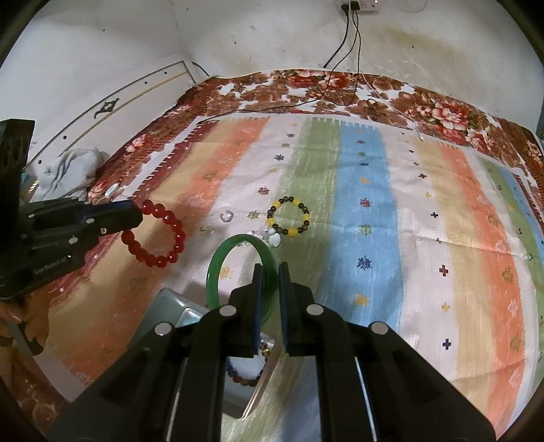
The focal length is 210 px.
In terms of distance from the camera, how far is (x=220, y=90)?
834mm

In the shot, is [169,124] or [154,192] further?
[169,124]

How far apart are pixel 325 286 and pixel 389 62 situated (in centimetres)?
99.7

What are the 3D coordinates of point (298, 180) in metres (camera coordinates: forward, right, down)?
(0.405, 0.051, -0.077)

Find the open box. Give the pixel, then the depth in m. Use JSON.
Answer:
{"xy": [177, 310], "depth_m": 0.231}

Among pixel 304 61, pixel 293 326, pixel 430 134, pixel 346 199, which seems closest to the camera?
pixel 293 326

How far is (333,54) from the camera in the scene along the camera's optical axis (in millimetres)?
718

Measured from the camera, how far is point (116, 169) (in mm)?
547

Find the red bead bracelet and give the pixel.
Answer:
[160, 235]

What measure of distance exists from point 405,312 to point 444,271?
0.106 metres

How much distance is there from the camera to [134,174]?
1.680ft

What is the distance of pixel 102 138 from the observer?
2.009 ft

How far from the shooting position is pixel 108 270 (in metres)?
0.297

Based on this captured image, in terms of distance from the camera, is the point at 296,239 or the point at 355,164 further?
the point at 355,164

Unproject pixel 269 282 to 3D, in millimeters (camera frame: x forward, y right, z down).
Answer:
(118, -2, 36)

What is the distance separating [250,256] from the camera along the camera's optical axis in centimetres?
30.5

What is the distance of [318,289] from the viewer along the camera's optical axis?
258 millimetres

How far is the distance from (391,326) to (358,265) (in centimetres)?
10.1

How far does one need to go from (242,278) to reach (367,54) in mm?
1028
